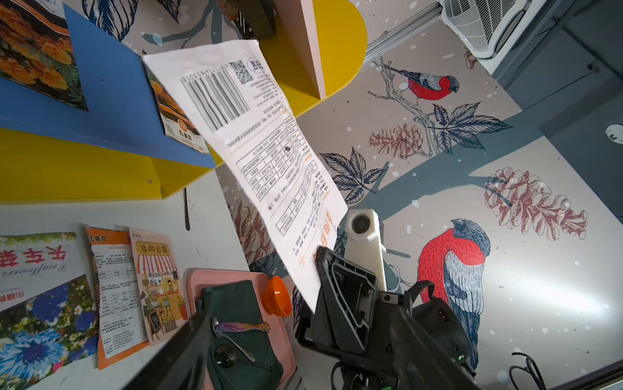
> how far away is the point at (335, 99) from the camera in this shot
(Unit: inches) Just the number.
34.1
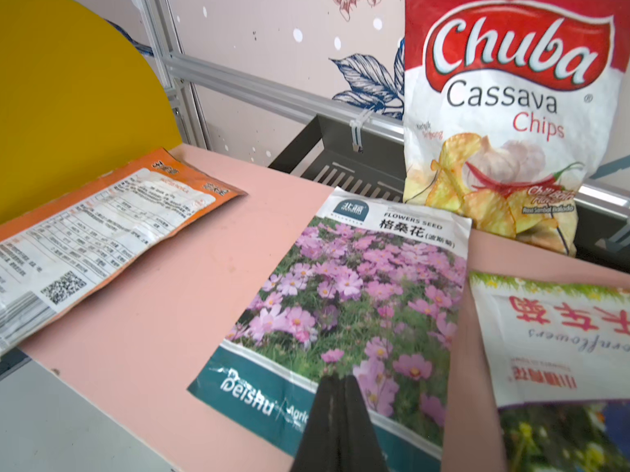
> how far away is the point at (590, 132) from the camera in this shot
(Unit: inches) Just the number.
7.7
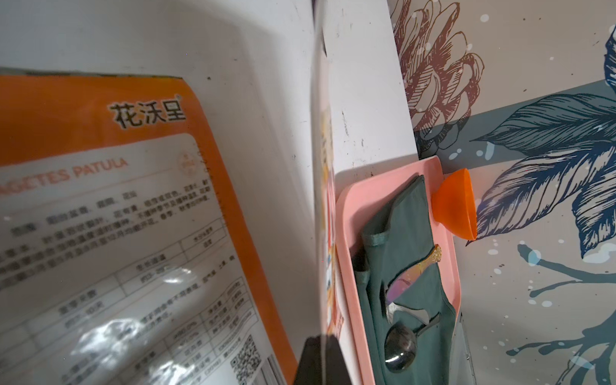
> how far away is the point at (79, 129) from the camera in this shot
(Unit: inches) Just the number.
3.4
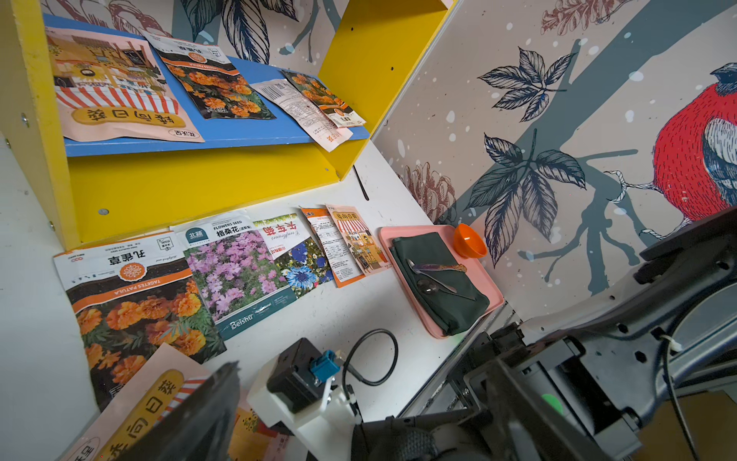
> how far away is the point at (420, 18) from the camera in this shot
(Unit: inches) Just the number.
18.8
